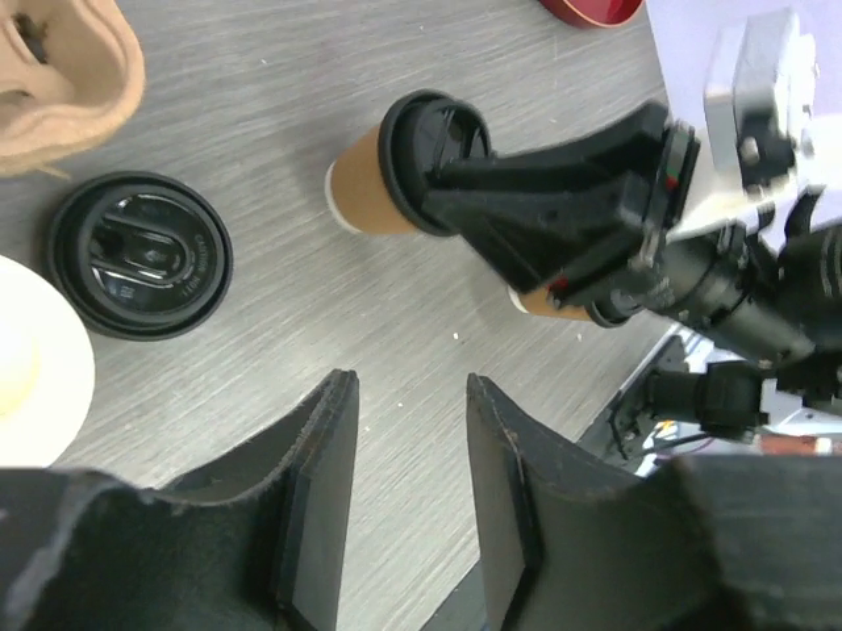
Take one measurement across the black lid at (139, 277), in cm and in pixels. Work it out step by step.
Actual size ≈ 8.6 cm
Edges: (139, 172), (139, 339)
Size in the image = 339 - 172 = 167 px
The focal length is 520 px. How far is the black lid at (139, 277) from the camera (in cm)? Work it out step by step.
Depth = focal length * actual size / size in the image = 520 * 8.6 / 167 = 26.8 cm
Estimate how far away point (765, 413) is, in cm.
52.2
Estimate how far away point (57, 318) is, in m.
0.18
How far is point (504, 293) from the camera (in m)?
0.49
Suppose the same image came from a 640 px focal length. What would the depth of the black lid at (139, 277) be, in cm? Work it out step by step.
Depth = focal length * actual size / size in the image = 640 * 8.6 / 167 = 33.0 cm
